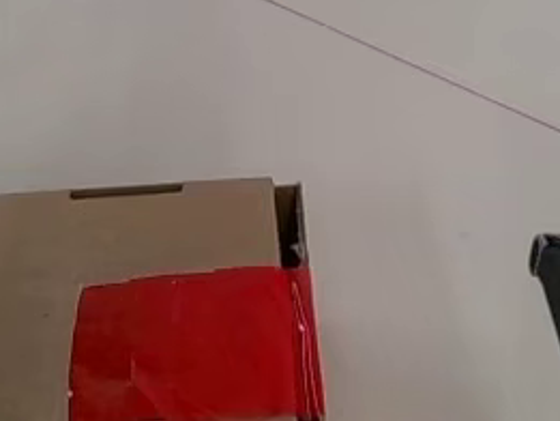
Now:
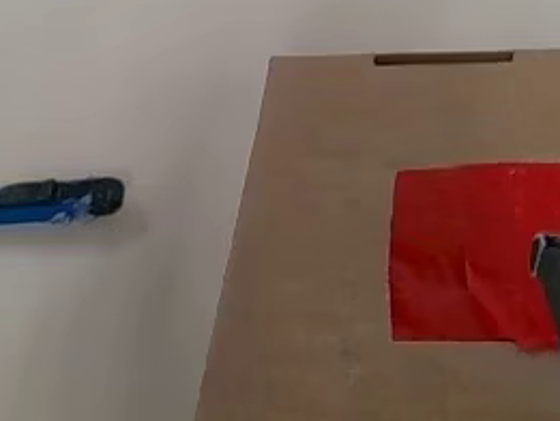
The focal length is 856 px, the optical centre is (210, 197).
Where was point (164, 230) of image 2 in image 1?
out of view
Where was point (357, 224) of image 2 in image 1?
[46, 334]
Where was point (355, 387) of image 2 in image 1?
out of view
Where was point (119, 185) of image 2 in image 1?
out of view
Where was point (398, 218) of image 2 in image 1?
[80, 326]
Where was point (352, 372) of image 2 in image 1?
out of view
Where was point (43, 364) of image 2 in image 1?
out of view
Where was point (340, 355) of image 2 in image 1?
out of view
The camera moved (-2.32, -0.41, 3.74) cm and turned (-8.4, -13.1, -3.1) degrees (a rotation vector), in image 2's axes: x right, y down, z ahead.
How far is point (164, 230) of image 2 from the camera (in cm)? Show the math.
Match in image 1: out of view, so can't triangulate
Estimated depth ≈ 26.5 cm
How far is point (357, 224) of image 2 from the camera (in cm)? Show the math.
Match in image 1: (46, 334)
Lens distortion: small
Without the rotation = (46, 334) rotated by (8.4, 13.1, 3.1) degrees = (241, 202)
Disparity in x = 241 − 357 = -116 px
Pixels from centre = 241 − 210 = 31 px
Depth = (focal length × move right − pixels from centre × move ahead) / disparity = (856 × (-2.32) − 31 × 3.74) / (-116) = (-1985.92 − 115.94) / (-116) = -2101.86 / (-116) = 18.1 cm
